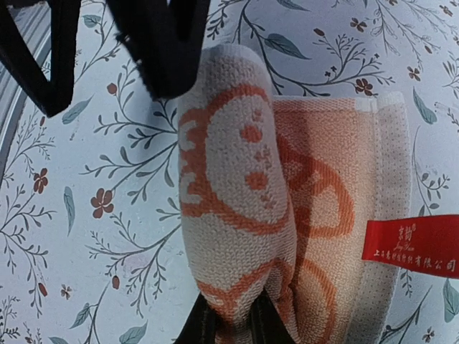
**Gripper aimed at the peach-orange towel at pixel column 311, row 172, within 2 centimeters? Yes or no?**
no

**Compute the distance along the gripper's forward axis from the finger tips to the peach-orange towel at pixel column 311, row 172. Measure in cm. Leave out the unit.**
2.9

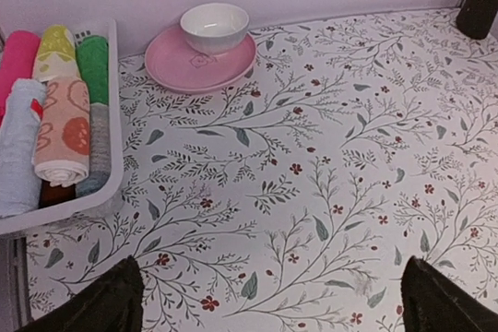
**Compute the distance along the gripper's forward axis from the finger tips to the pale blue towel at pixel column 12, row 183. Measure in cm. Leave out the unit.**
13.8

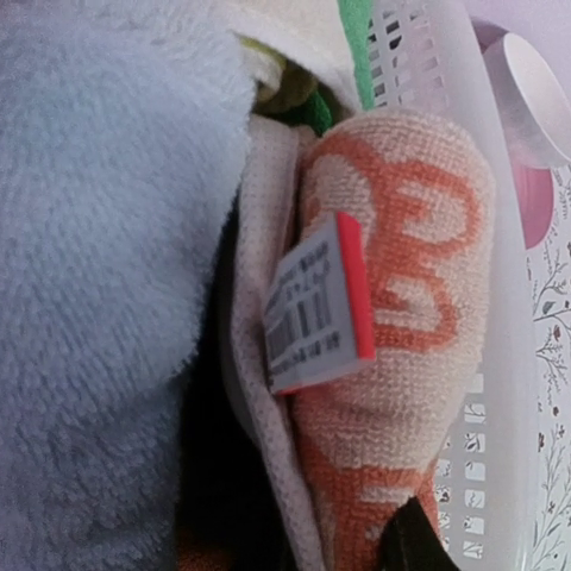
**Compute the distance along the gripper's forward axis from the finger tips to the white bowl at pixel column 522, row 68. Measure in cm. Leave out the unit.**
28.5

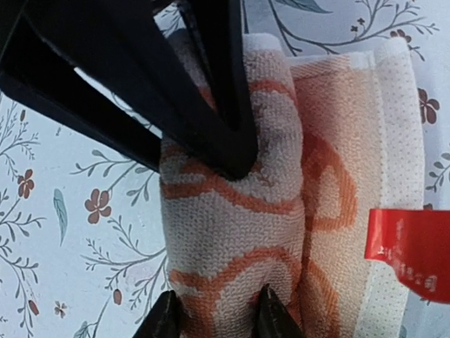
**Compute the distance along the gripper's forward axis from the finger tips to the peach-orange towel at pixel column 338, row 118. Measure in cm. Leave out the unit.**
3.2

